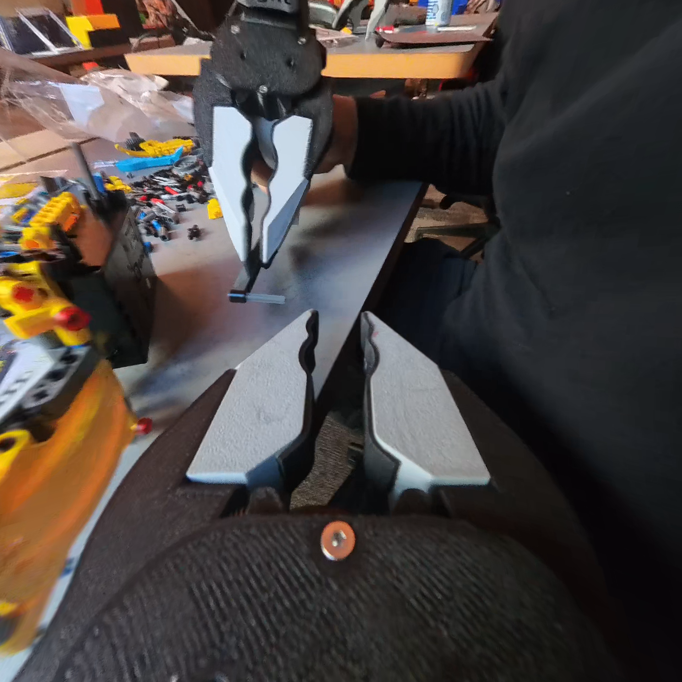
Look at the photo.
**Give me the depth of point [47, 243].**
The camera is 0.134 m from point [47, 243].

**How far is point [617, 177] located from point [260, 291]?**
The distance is about 0.194 m.

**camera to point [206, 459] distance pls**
Approximately 0.067 m.

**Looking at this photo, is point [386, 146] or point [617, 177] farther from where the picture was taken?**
Looks like point [386, 146].

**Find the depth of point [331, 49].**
The depth is 0.548 m.

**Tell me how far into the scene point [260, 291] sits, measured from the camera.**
Close to 0.215 m.

